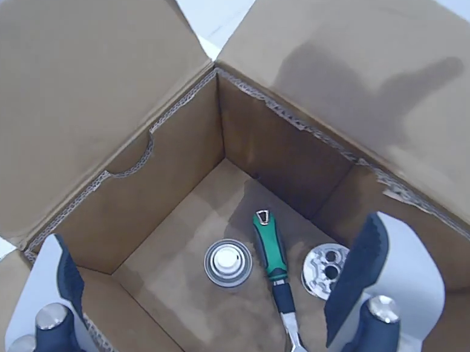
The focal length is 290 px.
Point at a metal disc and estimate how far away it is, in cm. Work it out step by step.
Position in the image: (314, 278)
Opposite edges: (310, 293), (333, 243)
Size in the image = sqrt((333 - 310)**2 + (293 - 243)**2) = 55 px
Physical size ~ 5.6 cm
Distance = focal length * physical size / size in the image = 290 * 5.6 / 55 = 29.5 cm
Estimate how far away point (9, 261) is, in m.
0.213
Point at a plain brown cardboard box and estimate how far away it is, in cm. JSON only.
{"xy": [46, 66], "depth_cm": 19.9}
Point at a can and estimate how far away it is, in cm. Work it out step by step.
Position in the image: (225, 262)
Opposite edges: (204, 263), (252, 263)
Size in the image = 252 - 204 = 48 px
Physical size ~ 5.6 cm
Distance = focal length * physical size / size in the image = 290 * 5.6 / 48 = 33.8 cm
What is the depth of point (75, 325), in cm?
8.0
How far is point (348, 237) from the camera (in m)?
0.324
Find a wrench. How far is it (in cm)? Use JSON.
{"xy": [277, 278], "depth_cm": 32.6}
